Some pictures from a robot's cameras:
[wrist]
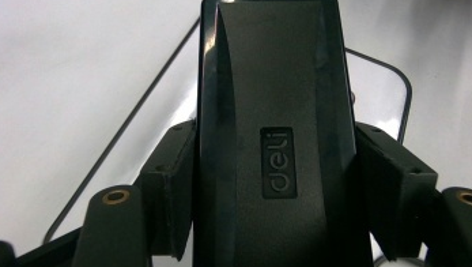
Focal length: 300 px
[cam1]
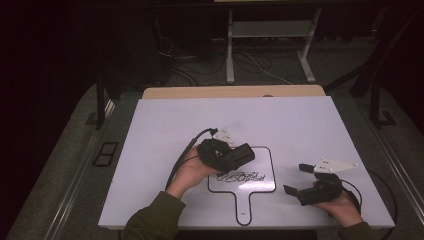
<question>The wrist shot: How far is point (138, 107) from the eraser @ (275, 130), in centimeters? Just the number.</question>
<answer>13.3</answer>
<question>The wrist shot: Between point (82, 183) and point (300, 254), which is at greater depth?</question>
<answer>point (82, 183)</answer>
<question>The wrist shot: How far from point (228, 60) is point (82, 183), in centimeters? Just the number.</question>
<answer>13.0</answer>
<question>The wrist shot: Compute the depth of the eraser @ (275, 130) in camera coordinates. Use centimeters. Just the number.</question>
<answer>8.2</answer>
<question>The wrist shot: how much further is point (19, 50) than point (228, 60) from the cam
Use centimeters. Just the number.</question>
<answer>12.0</answer>
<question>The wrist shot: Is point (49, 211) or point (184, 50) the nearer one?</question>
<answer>point (49, 211)</answer>
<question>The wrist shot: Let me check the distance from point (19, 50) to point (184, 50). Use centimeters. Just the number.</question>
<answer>11.3</answer>
